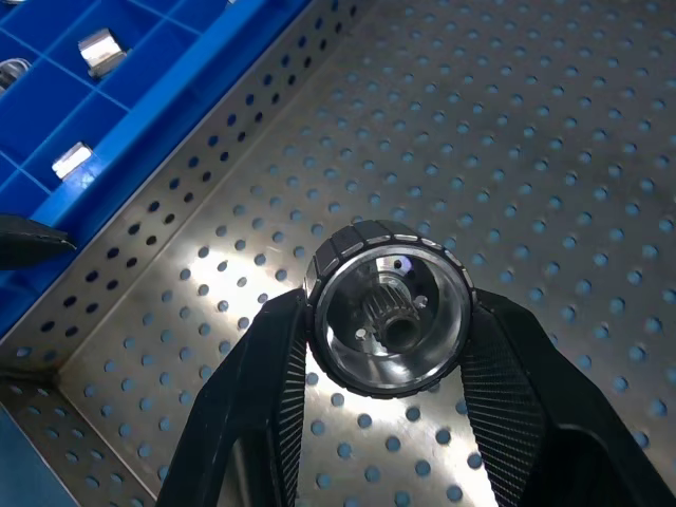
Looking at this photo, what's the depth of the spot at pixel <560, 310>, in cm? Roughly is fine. 21
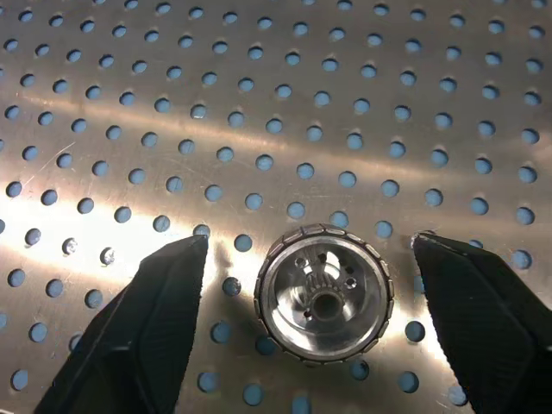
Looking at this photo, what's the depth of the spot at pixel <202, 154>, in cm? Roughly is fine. 14
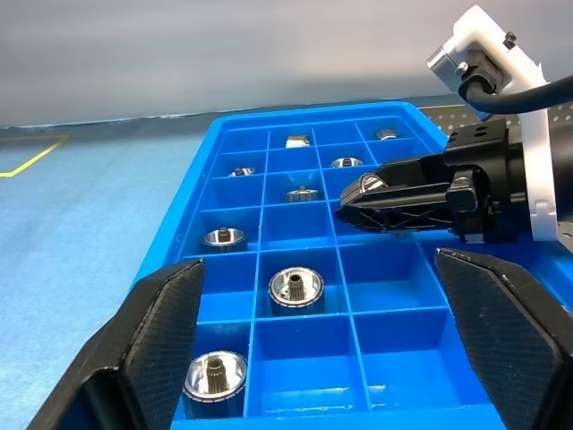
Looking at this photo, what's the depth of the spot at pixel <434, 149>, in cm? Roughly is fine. 29
